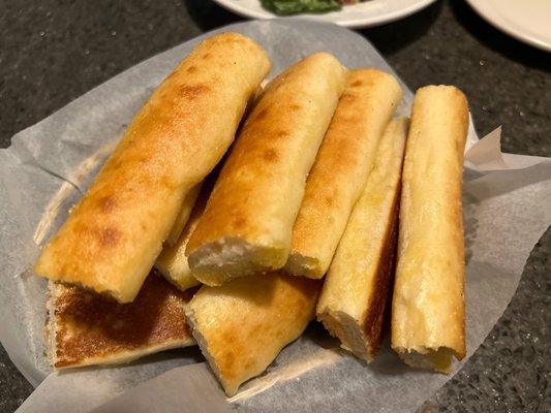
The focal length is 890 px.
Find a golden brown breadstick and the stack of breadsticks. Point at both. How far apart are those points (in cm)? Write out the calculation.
Golden brown breadstick: at (431, 234), depth ≈ 37.1 cm
Stack of breadsticks: at (268, 219), depth ≈ 34.5 cm
Gap in the image plane ≈ 6.8 cm
Depth gap = 37.1 - 34.5 = 2.6 cm
Straight-line distance = sqrt(gap in the image plane^2 + depth gap^2) = sqrt(6.8^2 + 2.6^2) = 7.3 cm
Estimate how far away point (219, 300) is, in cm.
36.2
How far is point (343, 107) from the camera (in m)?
0.41
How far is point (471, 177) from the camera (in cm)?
42.8
